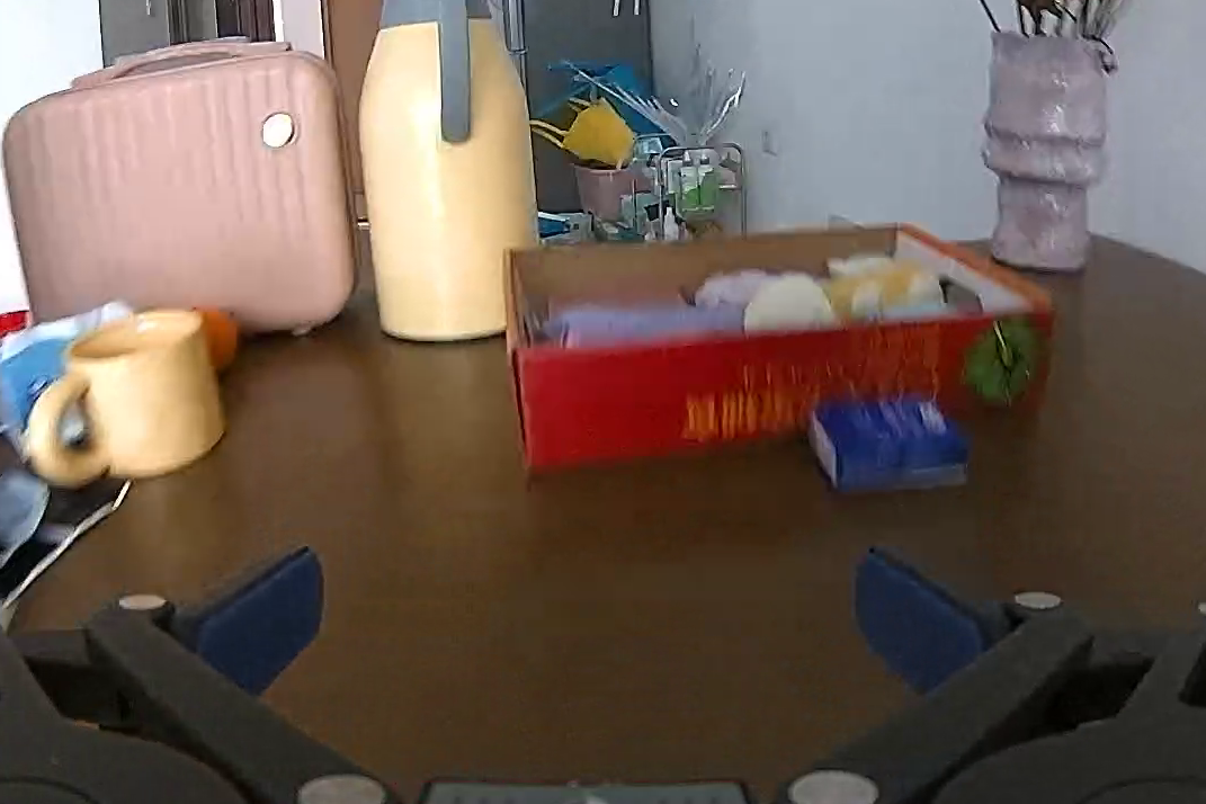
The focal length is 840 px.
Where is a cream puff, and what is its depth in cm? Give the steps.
Position in the image: (786, 303)
Edge pixels: (747, 305), (828, 300)
Apparent span = √((828 - 747)² + (305 - 300)²) = 81 px
Physical span ≈ 5.5 cm
Distance from the camera = focal length × physical span / apparent span = 840 × 5.5 / 81 = 57.0 cm
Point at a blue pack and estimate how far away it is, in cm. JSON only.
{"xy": [887, 445], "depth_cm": 40.3}
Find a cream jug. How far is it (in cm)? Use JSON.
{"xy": [447, 141], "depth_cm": 59.4}
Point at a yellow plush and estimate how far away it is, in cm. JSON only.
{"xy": [887, 283], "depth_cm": 56.3}
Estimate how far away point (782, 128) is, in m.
2.002
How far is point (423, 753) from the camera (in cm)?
26.1
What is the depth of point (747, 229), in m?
2.349
